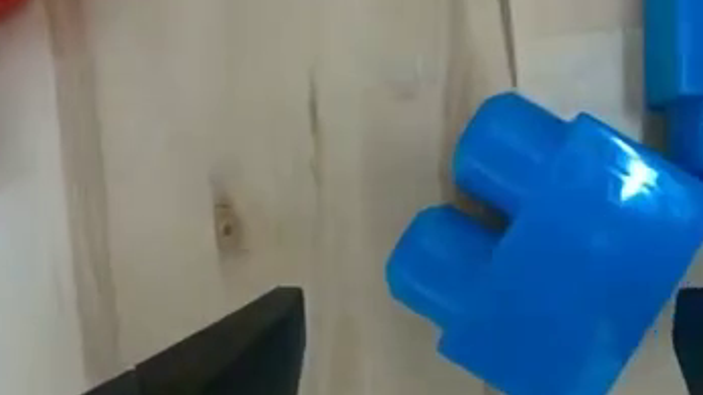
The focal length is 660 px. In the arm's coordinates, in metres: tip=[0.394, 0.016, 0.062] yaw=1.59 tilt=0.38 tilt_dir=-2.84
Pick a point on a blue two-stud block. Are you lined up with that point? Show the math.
Blue two-stud block: at (560, 262)
Where the gripper would land: (497, 286)
Offset right in the picture ≈ 0.013 m
Offset up in the picture ≈ 0.006 m
Picture right, in the arm's axes = (cos(yaw), sin(yaw)) = (cos(1.59), sin(1.59)) = (-0.019, 1.000)
Picture up, in the arm's axes = (-sin(yaw), cos(yaw)) = (-1.000, -0.019)
Move = offset right × picture right + offset up × picture up = 0.013 × (-0.019, 1.000) + 0.006 × (-1.000, -0.019) = (-0.006, 0.013) m
Target = tip + move = (0.394, 0.016) + (-0.006, 0.013) = (0.388, 0.029) m
Length of the move = √((-0.006)² + 0.013²) = 0.014 m
Lined up (within 0.02 m)? 0.014 < 0.02, so yes
